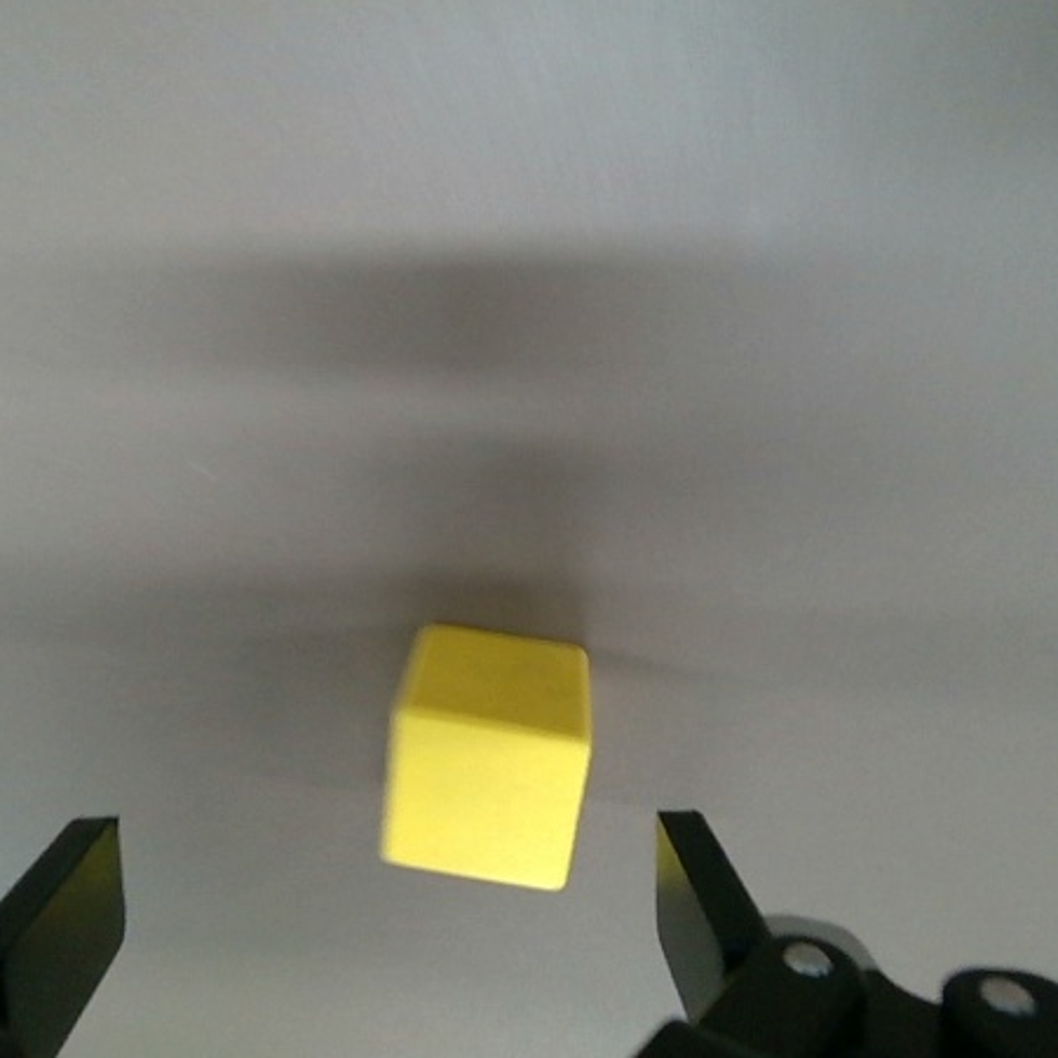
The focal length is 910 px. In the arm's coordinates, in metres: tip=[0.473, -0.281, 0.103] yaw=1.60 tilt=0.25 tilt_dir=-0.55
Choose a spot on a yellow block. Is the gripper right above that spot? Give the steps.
Yellow block: pixel (489, 754)
Going straight down, the gripper lands at: (460, 580)
Offset right in the image ~ 0.012 m
Offset up in the image ~ -0.025 m
Image right, in the arm's axes = (cos(yaw), sin(yaw)) = (cos(1.60), sin(1.60)) = (-0.029, 1.000)
Image up, in the arm's axes = (-sin(yaw), cos(yaw)) = (-1.000, -0.029)
Move = offset right * image right + offset up * image up = 0.012 * (-0.029, 1.000) + (-0.025) * (-1.000, -0.029) = (0.025, 0.013) m
Target = tip + move = (0.473, -0.281) + (0.025, 0.013) = (0.498, -0.268) m
Length of the move = sqrt(0.025**2 + 0.013**2) = 0.028 m
Lined up (within 0.02 m)? 0.028 >= 0.02, so no
